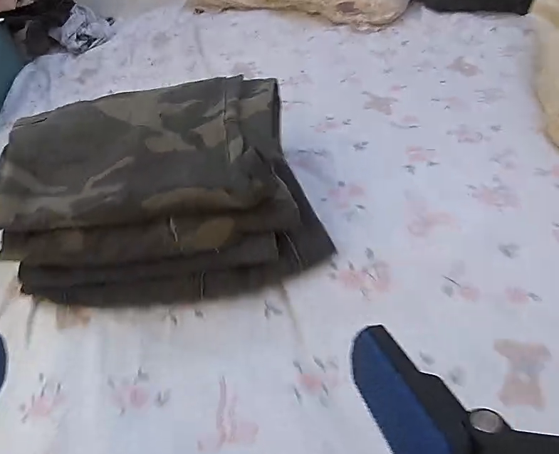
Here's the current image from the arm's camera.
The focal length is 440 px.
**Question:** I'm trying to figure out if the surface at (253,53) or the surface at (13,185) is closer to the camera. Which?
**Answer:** the surface at (13,185)

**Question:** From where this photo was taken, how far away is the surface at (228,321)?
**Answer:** 38.5 cm

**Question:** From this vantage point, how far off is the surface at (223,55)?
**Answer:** 82.3 cm

